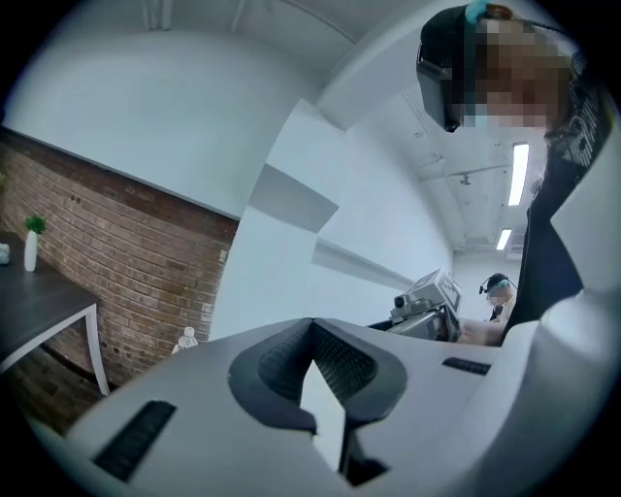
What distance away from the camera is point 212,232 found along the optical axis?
1.930ft

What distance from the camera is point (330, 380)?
0.078 meters

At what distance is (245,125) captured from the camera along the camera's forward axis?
1.827ft

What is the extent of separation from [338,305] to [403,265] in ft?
2.777

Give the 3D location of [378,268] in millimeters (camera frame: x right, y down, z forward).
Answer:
(522, 140, 1067)

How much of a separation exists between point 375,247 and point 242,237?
0.875 m

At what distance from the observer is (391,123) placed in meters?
1.166

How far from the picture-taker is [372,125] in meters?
1.041

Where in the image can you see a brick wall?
[117, 263]

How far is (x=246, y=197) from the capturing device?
580mm

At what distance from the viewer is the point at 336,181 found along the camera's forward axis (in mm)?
624

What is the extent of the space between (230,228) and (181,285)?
0.346m

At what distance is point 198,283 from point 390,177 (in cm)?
158.0

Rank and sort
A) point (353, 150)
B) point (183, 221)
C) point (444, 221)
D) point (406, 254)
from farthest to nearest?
point (444, 221) → point (406, 254) → point (353, 150) → point (183, 221)

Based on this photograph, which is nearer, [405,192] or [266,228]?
[266,228]

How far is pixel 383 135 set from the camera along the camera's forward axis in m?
1.136

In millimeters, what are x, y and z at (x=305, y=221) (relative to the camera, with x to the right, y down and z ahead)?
(-26, -133, 681)

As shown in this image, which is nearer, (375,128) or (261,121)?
(261,121)
